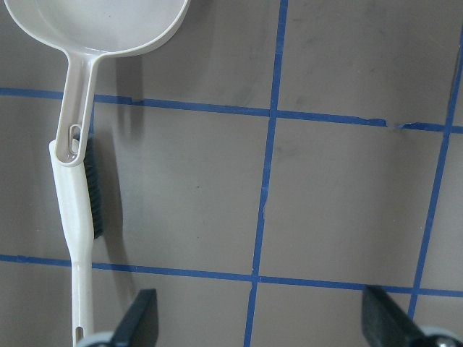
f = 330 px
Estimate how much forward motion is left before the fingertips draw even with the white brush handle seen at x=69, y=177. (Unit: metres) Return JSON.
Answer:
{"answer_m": 0.252}
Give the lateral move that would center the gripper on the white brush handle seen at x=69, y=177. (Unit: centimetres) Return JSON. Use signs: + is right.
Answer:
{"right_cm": -21.2}
